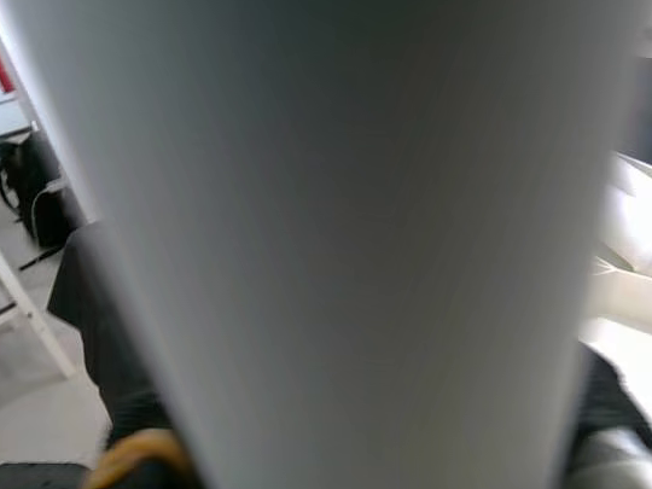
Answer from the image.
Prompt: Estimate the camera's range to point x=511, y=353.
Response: 5.5 centimeters.

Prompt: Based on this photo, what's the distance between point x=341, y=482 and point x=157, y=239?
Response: 4.0 centimeters.

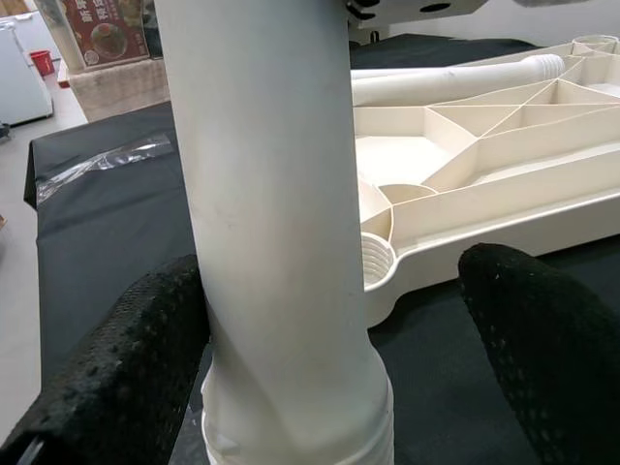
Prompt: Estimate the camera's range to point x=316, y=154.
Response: 7.3 centimeters.

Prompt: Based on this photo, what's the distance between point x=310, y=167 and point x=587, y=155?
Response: 34.6 centimeters.

